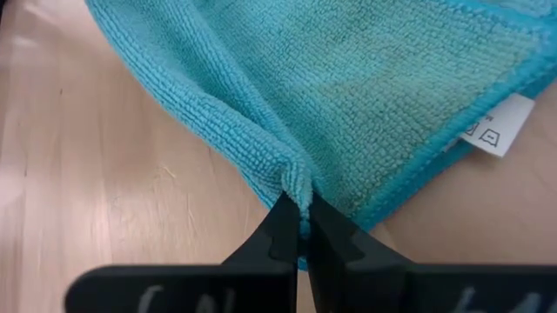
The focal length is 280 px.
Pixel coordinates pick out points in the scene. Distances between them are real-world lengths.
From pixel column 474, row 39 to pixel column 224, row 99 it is 0.100 metres.
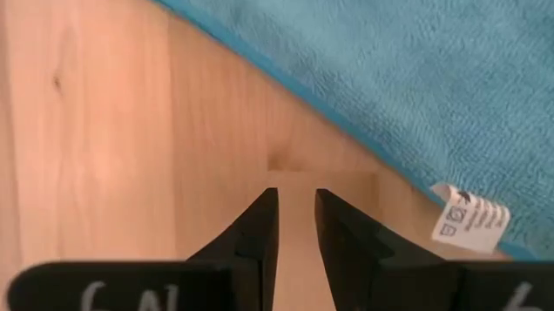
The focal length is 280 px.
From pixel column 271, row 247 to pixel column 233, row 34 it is 0.094 metres.
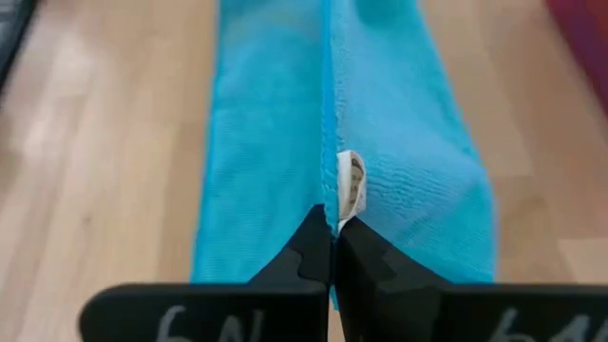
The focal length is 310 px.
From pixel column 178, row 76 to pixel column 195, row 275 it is 0.188 metres.
